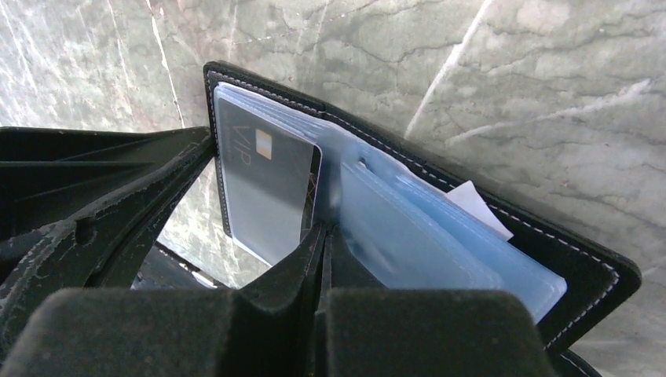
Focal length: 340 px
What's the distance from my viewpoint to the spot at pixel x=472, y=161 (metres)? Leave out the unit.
0.103
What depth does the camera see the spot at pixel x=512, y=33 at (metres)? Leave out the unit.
0.081
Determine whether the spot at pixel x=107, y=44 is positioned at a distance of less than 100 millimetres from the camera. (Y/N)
N
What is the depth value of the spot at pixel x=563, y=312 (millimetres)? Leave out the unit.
104
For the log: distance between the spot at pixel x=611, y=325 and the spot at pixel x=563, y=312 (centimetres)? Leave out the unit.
1.6
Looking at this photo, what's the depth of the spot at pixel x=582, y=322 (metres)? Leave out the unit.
0.104
